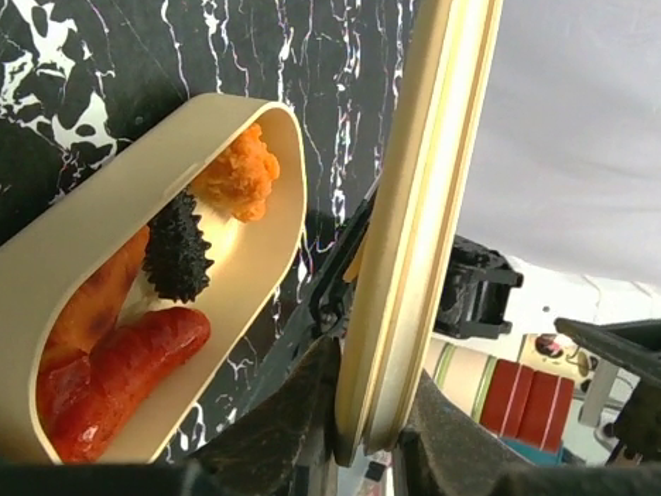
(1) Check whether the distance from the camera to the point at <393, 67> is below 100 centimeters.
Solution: yes
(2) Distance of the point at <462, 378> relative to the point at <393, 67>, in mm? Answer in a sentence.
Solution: The real-world distance between the point at <393, 67> and the point at <462, 378> is approximately 502 millimeters.
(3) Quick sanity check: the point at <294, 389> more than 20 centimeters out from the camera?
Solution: no
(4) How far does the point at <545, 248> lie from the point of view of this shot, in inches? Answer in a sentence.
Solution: The point at <545, 248> is at a depth of 33.8 inches.
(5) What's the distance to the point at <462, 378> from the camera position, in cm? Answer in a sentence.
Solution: The point at <462, 378> lies at roughly 89.6 centimeters from the camera.
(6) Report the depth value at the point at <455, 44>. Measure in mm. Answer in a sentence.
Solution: The camera sees the point at <455, 44> at a depth of 87 millimeters.
